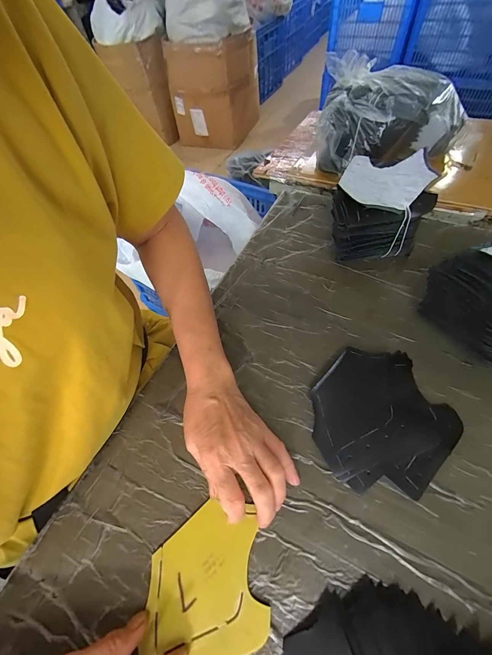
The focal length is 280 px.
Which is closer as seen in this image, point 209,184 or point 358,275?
point 358,275

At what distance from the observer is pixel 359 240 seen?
0.380 metres

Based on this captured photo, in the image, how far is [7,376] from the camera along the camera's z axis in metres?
0.164

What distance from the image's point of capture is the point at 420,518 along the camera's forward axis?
25.7 centimetres

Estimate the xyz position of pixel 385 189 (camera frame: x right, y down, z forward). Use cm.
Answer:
(17.9, -17.7, 35.8)

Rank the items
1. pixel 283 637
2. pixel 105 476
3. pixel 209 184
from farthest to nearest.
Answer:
pixel 209 184, pixel 105 476, pixel 283 637

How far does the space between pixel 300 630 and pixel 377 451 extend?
0.158 metres

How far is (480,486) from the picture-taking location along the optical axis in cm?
26.7

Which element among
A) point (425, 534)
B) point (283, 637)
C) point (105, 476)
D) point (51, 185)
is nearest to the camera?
point (51, 185)

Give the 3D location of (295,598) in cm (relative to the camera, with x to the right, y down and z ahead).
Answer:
(4.2, 22.8, 23.6)

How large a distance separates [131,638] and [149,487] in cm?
10.4

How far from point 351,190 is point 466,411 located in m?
0.280

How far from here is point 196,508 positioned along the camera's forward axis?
0.893 ft

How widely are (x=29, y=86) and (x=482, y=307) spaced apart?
40.9cm

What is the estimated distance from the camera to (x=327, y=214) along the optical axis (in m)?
0.479

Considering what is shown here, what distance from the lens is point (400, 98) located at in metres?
0.445

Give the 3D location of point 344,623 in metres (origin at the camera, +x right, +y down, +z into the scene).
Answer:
(0.076, 0.229, 0.217)

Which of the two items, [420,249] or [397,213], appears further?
[420,249]

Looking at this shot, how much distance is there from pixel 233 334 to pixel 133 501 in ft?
0.691

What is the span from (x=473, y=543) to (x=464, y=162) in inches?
25.17

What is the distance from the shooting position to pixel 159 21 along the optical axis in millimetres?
1835

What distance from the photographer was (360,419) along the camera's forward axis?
0.294m

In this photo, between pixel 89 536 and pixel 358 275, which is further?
pixel 358 275
